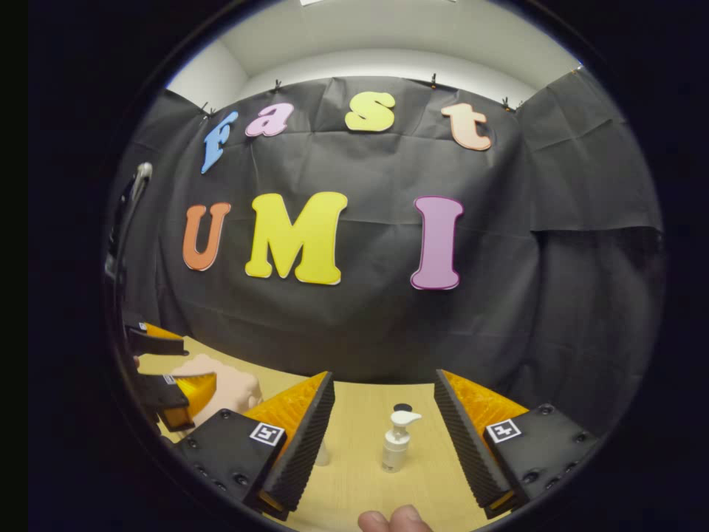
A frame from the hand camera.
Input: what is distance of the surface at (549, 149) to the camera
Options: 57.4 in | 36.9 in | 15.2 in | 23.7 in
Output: 23.7 in
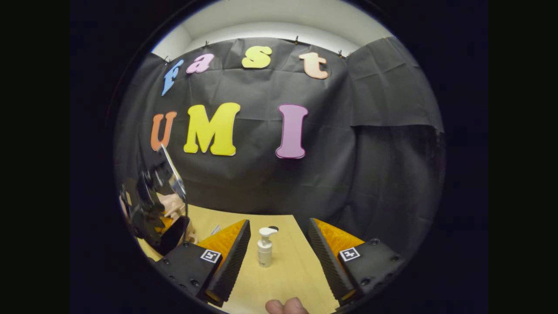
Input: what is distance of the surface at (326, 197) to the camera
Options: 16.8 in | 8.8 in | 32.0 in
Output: 32.0 in
